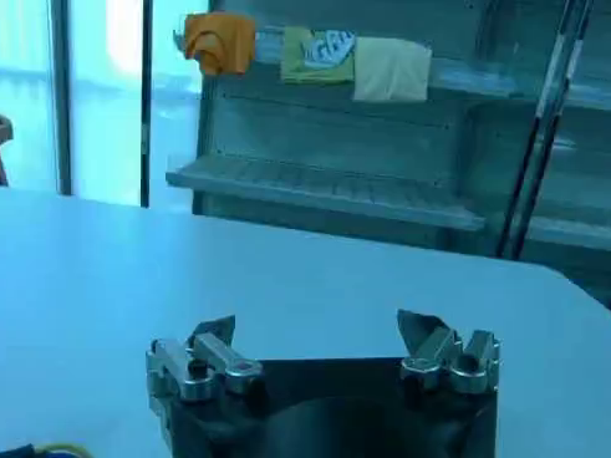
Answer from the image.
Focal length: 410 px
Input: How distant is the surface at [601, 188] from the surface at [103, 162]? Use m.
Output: 2.00 m
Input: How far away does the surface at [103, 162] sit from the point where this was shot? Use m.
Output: 1.80 m
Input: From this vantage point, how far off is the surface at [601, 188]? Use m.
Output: 1.49 m
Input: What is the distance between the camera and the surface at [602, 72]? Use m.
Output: 1.40 m
